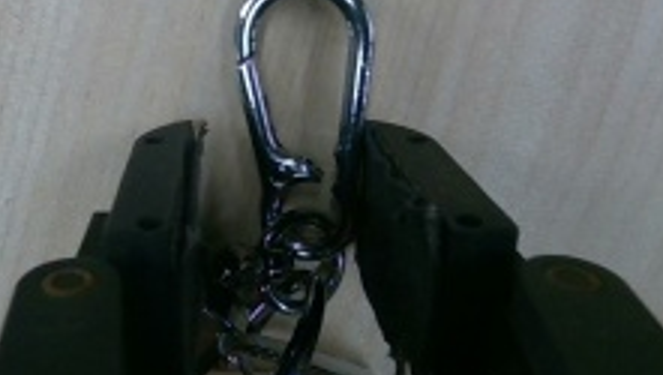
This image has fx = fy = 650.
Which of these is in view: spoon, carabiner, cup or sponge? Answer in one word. Carabiner
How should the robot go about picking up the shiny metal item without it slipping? Close the fingers slowly and evenly around it, then check that the grip is firm before lifting.
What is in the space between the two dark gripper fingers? A metal clip with rings and chain attached is between the two fingers.
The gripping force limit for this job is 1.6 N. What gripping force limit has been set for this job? The gripping force limit is set to 1.6 N.
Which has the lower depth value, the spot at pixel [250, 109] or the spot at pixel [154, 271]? Comparing the spot at pixel [250, 109] with the spot at pixel [154, 271], the nearer to the camera is the spot at pixel [154, 271].
